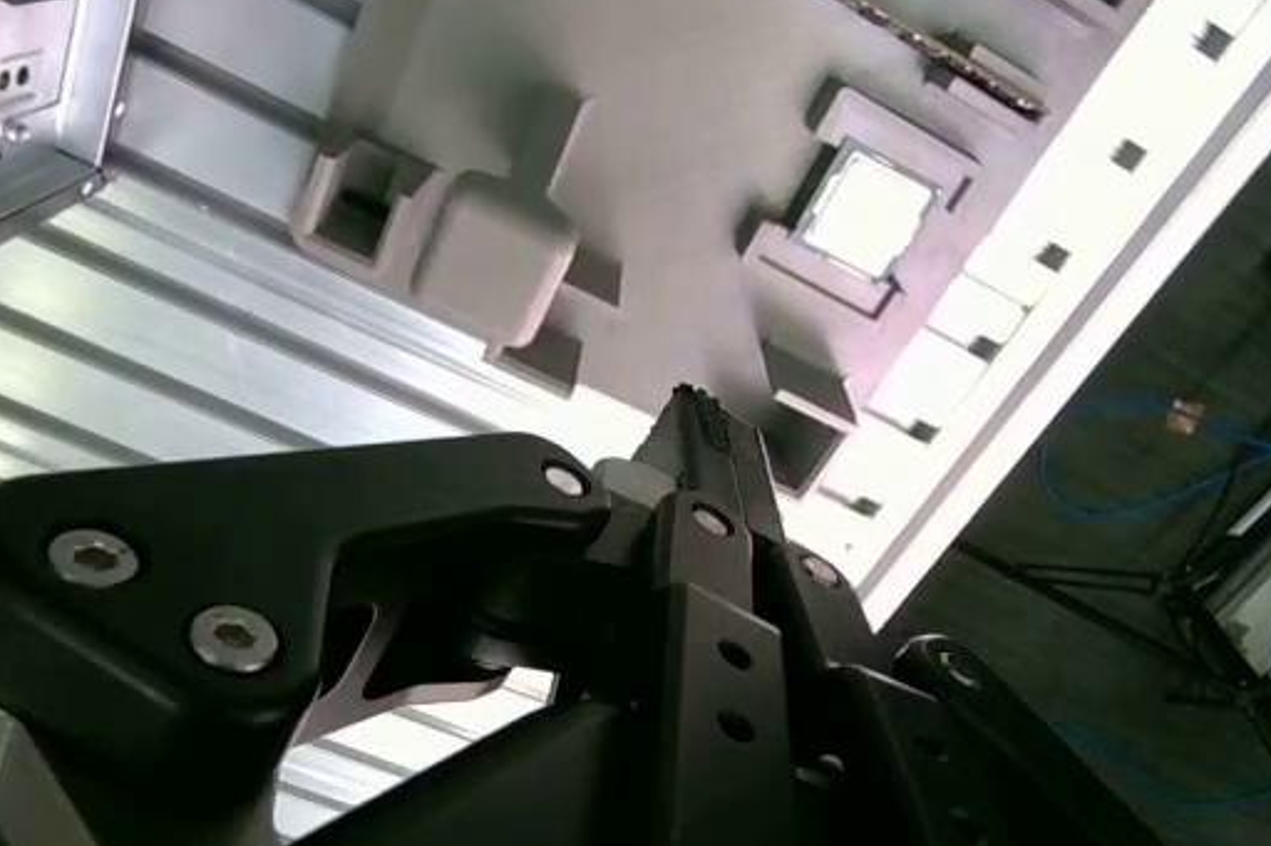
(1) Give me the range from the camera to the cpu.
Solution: About 0.325 m.
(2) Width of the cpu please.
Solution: About 0.037 m, judging by the image.
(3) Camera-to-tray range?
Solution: Approximately 0.317 m.
